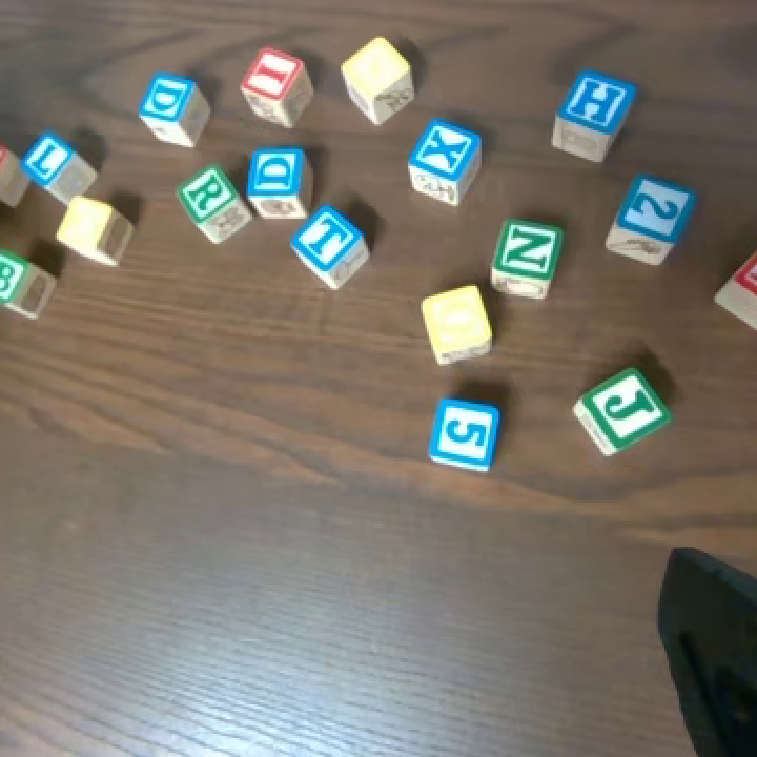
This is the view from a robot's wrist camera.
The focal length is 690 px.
Prompt: the blue-lettered cube seen at column 444, row 158, width
(in centimetres)
Response: 4cm.

Prompt: What distance is the blue-lettered cube seen at column 444, row 158 from the camera at in centimetres?
Response: 37cm.

Prompt: How wide must the gripper open to fit around the yellow cube seen at column 455, row 308 in centimetres?
Response: 3cm.

